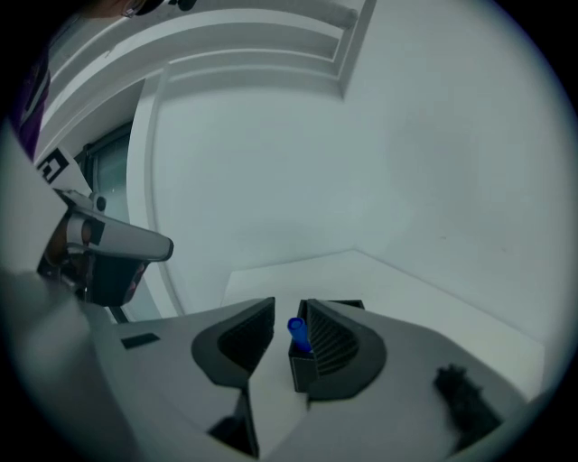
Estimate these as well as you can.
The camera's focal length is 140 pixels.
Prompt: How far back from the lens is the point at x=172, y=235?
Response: 0.469m

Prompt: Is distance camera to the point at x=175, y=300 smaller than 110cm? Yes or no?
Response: yes

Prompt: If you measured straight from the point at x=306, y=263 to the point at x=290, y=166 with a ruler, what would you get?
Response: 0.418m

